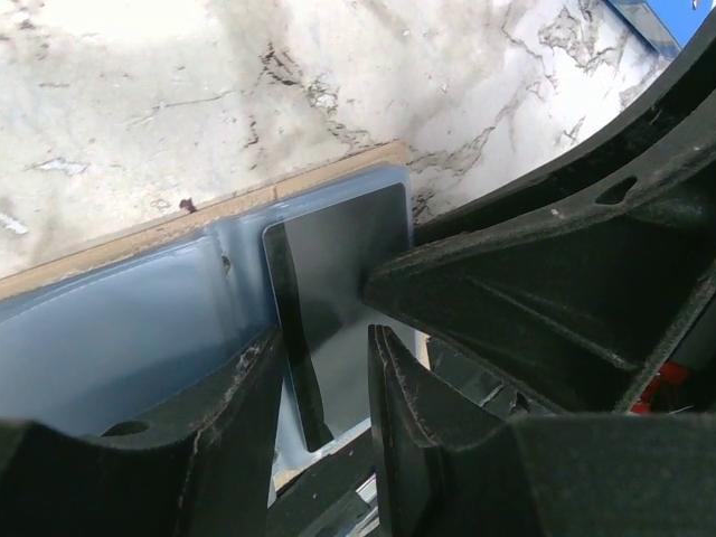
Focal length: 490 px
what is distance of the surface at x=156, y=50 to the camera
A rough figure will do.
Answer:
~11 cm
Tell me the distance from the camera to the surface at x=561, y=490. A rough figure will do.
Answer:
~3 cm
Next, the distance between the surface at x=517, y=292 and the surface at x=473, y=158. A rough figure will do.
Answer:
~9 cm
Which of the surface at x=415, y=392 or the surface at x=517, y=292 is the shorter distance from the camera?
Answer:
The surface at x=415, y=392
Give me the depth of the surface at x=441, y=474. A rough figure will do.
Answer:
~5 cm
